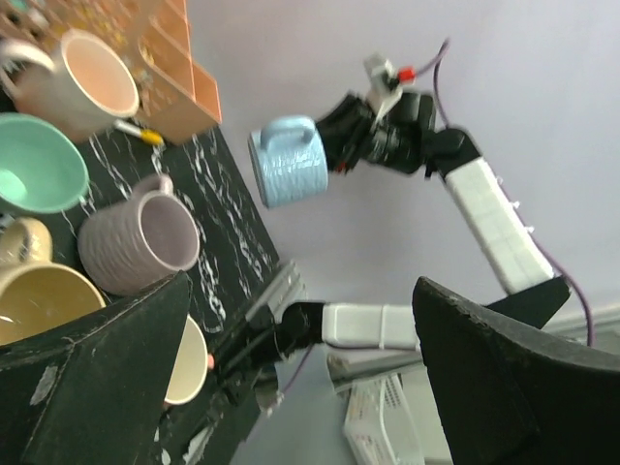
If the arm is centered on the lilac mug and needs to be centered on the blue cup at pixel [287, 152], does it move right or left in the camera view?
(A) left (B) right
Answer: B
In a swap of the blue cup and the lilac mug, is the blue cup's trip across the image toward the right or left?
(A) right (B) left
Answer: B
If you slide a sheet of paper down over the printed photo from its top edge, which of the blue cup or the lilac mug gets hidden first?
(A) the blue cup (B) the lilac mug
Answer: A
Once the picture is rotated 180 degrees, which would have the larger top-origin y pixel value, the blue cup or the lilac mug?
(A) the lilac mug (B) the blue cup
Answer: B
